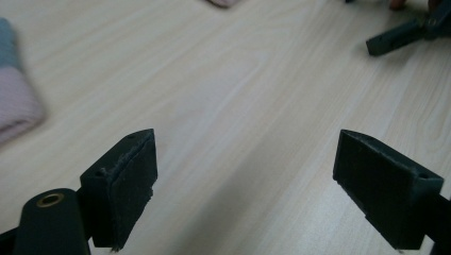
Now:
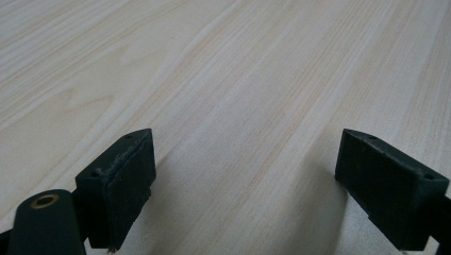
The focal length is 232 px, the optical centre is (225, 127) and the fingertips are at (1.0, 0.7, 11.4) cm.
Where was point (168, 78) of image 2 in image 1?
[205, 133]
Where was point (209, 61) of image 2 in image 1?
[234, 120]
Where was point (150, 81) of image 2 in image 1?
[193, 134]
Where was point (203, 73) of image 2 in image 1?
[230, 131]
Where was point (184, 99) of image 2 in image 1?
[217, 151]
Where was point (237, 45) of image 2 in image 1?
[255, 108]
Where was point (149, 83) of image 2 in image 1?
[192, 136]
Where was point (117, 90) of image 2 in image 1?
[170, 140]
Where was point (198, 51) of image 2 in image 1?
[226, 111]
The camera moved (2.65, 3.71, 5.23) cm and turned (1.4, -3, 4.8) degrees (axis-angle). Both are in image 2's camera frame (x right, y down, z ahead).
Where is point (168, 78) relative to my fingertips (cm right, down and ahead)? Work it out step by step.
Match in image 1: (205, 133)
Lens distortion: small
Without the rotation = (205, 133) rotated by (-1.4, 3, -4.8) degrees = (218, 140)
Parallax in y = 140 − 78 = 62 px
Pixels from centre = 140 − 127 = 13 px
Depth = (focal length × move down − pixels from centre × move ahead) / parallax = (232 × 3.71 − 13 × 5.23) / 62 = (860.72 − 67.99) / 62 = 792.73 / 62 = 12.8 cm
Right of the camera = (x − centre x) × depth / focal length = (168 − 225) × 12.8 / 232 = -3.1 cm
Down from the camera = (y − centre y) × depth / focal length = (78 − 127) × 12.8 / 232 = -2.7 cm
Offset = (right, down, depth) − fingertips = (-3.1, -2.7, 12.8) − (1.0, 0.7, 11.4) = (-4.1, -3.4, 1.4) cm
Between the fingers? no
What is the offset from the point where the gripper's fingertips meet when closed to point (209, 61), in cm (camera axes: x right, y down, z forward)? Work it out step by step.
Match in image 1: (234, 120)
Lens distortion: small
Without the rotation = (234, 120) rotated by (-1.4, 3, -4.8) degrees = (246, 124)
Parallax in y = 124 − 61 = 63 px
Pixels from centre = 124 − 127 = -3 px
Depth = (focal length × move down − pixels from centre × move ahead) / parallax = (232 × 3.71 − (-3) × 5.23) / 63 = (860.72 − (-15.69)) / 63 = 876.41 / 63 = 13.9 cm
Right of the camera = (x − centre x) × depth / focal length = (209 − 225) × 13.9 / 232 = -1.0 cm
Down from the camera = (y − centre y) × depth / focal length = (61 − 127) × 13.9 / 232 = -4.0 cm
Offset = (right, down, depth) − fingertips = (-1.0, -4.0, 13.9) − (1.0, 0.7, 11.4) = (-2.0, -4.7, 2.5) cm
Between the fingers? no
